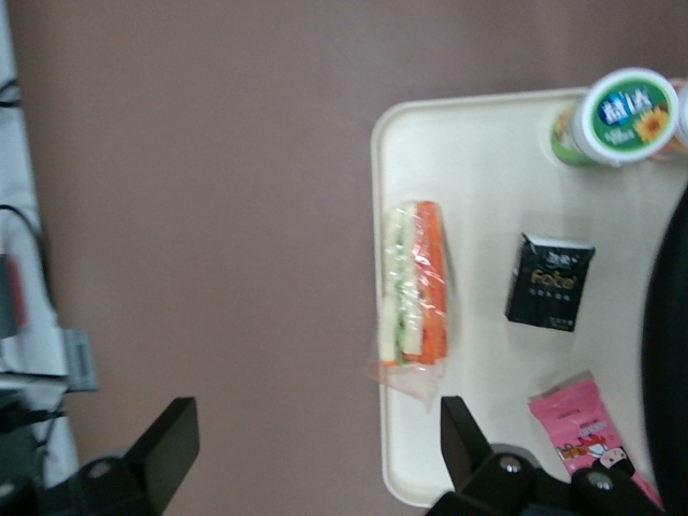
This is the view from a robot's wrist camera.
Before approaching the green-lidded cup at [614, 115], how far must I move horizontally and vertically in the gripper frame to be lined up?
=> right: 0.174 meters; up: 0.128 meters
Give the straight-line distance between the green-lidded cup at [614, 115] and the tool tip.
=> approx 0.246 meters
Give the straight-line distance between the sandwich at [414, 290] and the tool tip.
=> approx 0.223 meters
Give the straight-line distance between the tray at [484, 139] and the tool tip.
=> approx 0.276 meters
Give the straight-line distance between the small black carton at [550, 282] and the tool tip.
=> approx 0.247 meters
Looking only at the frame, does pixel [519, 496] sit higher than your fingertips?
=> no
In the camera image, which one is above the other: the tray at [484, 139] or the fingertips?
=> the tray at [484, 139]
